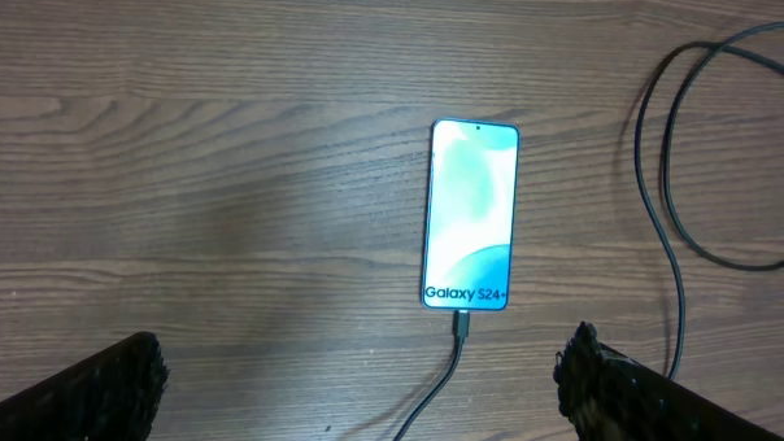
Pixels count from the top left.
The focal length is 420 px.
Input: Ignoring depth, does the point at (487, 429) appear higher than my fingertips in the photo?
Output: no
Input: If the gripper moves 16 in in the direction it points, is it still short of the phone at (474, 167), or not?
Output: no
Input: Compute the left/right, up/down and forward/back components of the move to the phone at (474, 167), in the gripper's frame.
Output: right 3.4 in, down 2.1 in, forward 10.3 in
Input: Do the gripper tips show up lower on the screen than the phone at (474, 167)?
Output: yes
